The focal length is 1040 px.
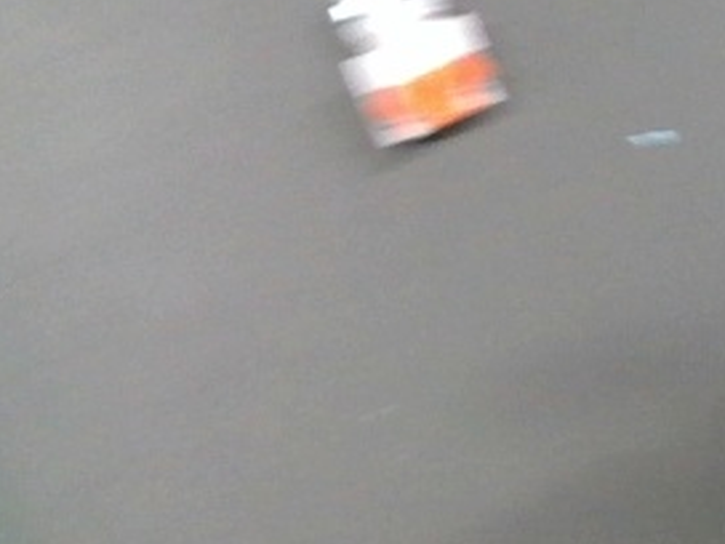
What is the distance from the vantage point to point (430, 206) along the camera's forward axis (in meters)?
0.424

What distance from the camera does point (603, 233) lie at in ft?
1.394

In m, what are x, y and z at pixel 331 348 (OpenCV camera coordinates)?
(-0.012, 0.032, 0.428)

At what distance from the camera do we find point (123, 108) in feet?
1.379

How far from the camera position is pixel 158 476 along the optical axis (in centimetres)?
43.1

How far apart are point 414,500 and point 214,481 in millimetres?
85

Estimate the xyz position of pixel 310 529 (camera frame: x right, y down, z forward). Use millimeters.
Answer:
(-22, 110, 434)

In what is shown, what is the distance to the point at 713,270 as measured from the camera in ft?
1.398

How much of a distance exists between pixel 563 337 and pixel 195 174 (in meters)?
0.164

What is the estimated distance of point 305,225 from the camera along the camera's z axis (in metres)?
0.424

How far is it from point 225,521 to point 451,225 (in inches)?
6.16

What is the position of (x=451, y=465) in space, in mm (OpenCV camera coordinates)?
(38, 82, 432)

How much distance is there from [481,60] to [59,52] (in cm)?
16.4

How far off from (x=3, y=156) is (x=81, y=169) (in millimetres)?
30

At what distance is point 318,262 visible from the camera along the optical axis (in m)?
0.426

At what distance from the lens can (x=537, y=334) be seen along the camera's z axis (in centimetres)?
42.8

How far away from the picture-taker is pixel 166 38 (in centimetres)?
41.9

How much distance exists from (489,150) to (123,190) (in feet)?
0.482
